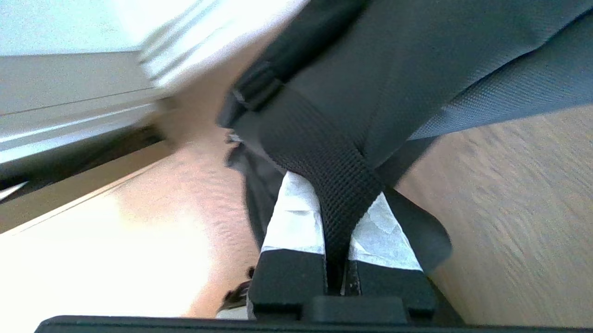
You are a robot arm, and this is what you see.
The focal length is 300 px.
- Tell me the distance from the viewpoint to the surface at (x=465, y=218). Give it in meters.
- The distance from the camera to the surface at (x=465, y=218) is 0.636 meters.
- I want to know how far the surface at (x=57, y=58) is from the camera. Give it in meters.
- The range from the camera to the surface at (x=57, y=58) is 0.495 meters.
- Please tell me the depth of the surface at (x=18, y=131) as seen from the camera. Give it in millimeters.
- Seen from the camera, the surface at (x=18, y=131) lies at a depth of 432 millimeters.
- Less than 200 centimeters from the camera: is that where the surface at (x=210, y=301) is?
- Yes.
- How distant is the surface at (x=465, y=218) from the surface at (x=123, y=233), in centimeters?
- A straight line from the surface at (x=123, y=233) to the surface at (x=465, y=218) would be 100.4 centimeters long.
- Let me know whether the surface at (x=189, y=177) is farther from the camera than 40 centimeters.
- Yes.
